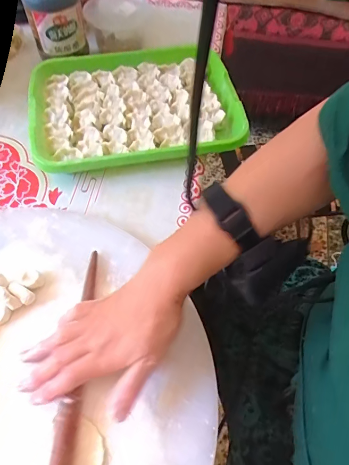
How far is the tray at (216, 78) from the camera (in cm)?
57.0
